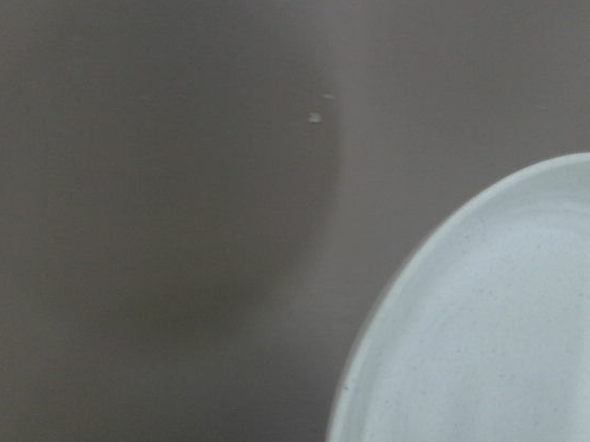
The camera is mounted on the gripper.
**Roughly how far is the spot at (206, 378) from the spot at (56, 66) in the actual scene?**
8 inches

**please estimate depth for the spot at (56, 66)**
10 inches

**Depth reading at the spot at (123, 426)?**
12 inches

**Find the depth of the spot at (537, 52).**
15 inches

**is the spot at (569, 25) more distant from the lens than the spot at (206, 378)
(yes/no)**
Yes

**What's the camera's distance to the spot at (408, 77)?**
13 inches

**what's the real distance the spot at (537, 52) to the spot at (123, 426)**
15 inches

